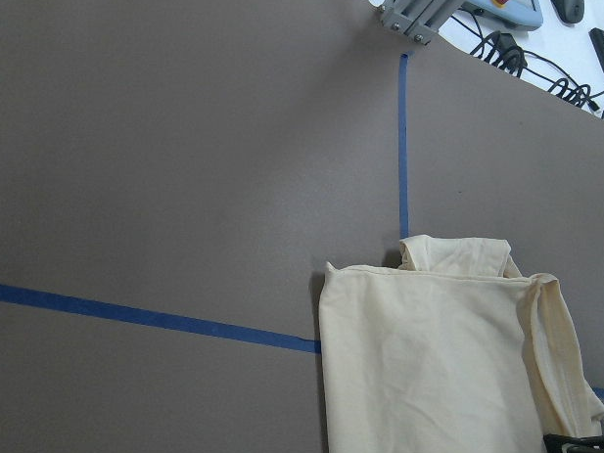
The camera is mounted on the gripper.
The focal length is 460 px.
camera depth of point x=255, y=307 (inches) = 13.4
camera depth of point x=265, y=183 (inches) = 15.0
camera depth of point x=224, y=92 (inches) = 15.6
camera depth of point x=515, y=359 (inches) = 16.5
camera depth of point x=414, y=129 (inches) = 19.0
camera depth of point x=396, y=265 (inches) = 16.2
